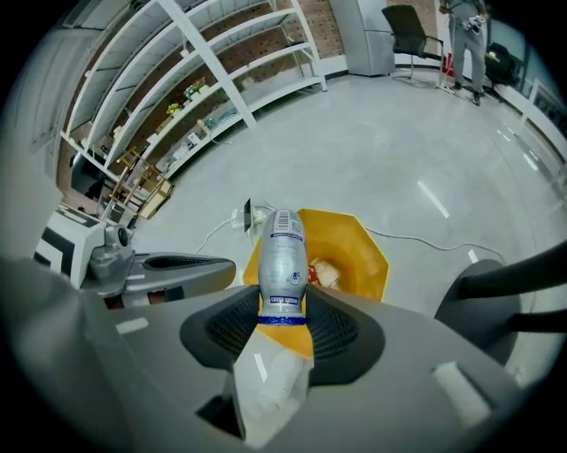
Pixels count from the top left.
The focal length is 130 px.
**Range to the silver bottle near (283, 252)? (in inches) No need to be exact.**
around 5 inches

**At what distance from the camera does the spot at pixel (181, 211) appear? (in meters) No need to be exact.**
around 1.09 meters

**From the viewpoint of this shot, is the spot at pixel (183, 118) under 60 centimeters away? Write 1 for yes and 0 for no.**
0

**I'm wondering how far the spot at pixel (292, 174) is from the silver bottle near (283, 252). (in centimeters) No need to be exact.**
around 67 centimeters

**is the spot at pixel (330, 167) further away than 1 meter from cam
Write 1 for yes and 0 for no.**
0

